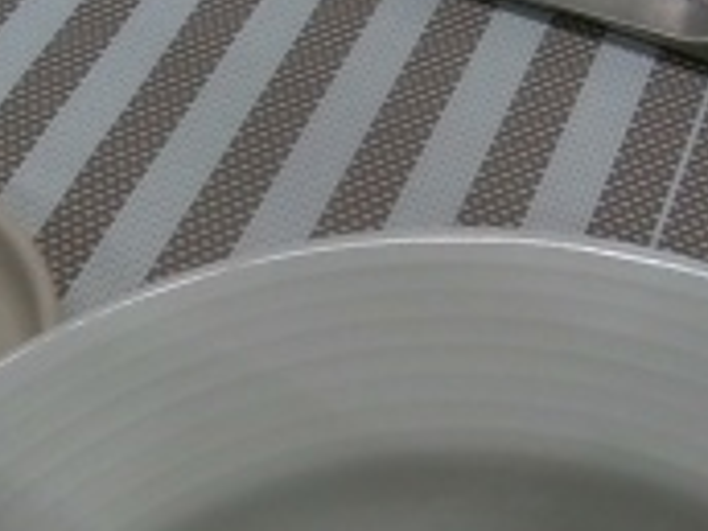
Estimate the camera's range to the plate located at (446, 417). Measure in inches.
4.6 inches
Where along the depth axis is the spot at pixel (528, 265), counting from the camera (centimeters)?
12.2 centimeters
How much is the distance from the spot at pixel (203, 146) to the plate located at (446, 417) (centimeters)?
7.9 centimeters
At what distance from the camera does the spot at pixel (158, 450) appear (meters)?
0.114 meters
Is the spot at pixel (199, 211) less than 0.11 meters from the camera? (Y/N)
N
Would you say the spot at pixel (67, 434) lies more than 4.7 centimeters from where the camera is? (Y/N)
Y
